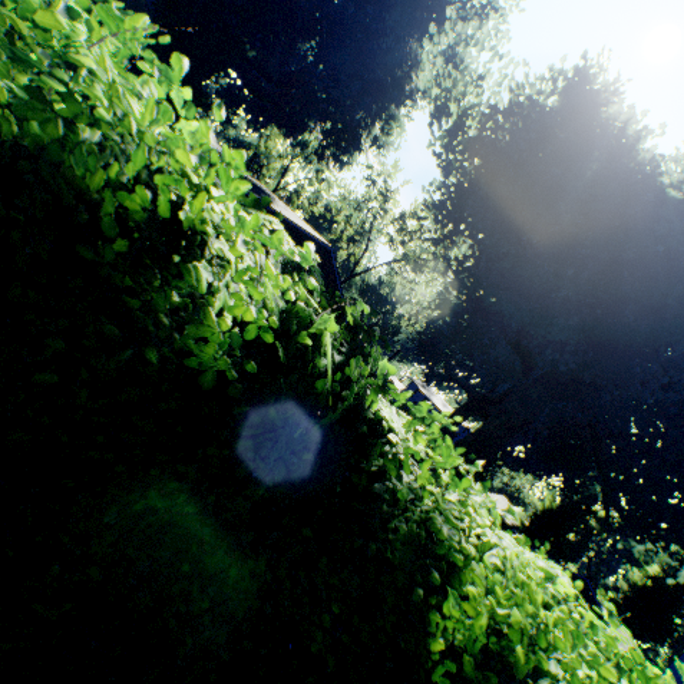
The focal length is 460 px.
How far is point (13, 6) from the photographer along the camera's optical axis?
1746 mm

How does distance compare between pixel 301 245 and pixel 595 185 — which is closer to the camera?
pixel 595 185

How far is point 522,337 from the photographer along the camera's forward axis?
23912mm

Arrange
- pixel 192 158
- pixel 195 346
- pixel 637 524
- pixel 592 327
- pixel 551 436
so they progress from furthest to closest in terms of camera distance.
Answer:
pixel 551 436, pixel 637 524, pixel 592 327, pixel 195 346, pixel 192 158

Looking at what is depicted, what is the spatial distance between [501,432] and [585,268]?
30.4 feet

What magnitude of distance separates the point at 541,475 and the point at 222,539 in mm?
62007

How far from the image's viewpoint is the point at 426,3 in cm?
2573

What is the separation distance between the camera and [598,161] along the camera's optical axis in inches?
641

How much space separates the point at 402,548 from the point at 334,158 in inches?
1635

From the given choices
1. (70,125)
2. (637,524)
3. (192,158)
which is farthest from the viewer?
(637,524)

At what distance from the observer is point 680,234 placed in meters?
16.1

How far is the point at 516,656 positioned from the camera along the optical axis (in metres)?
1.51

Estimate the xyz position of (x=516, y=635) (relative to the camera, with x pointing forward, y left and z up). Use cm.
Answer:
(160, -63, -106)

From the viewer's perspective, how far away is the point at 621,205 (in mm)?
17488

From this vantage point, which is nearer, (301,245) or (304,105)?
(301,245)

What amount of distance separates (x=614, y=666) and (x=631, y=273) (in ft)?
57.2

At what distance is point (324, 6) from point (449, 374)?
1674 inches

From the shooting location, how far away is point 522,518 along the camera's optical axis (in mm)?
56877

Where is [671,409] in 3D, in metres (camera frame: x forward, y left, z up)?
(16.43, -12.31, -2.54)

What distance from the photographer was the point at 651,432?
20.7m

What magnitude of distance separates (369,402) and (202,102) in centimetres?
3499

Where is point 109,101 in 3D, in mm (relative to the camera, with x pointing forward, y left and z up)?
(1242, 599, 622)

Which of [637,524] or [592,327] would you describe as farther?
[637,524]
